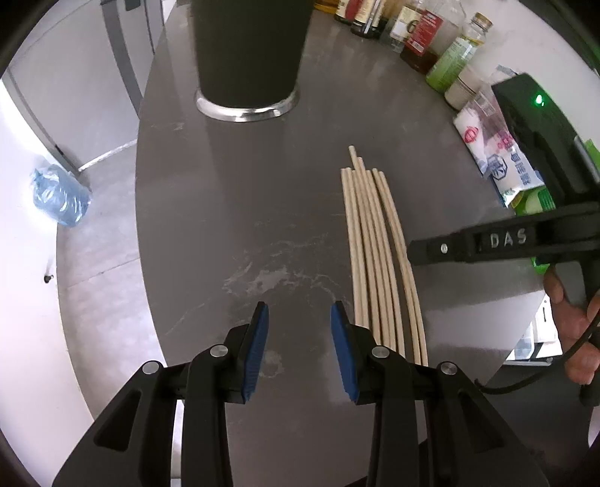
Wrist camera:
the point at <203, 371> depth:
65 mm.
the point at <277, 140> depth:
199 mm.
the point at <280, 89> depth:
187 mm.
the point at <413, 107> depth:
264 mm.
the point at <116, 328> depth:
834 mm.
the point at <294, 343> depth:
153 mm.
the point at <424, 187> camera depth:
216 mm.
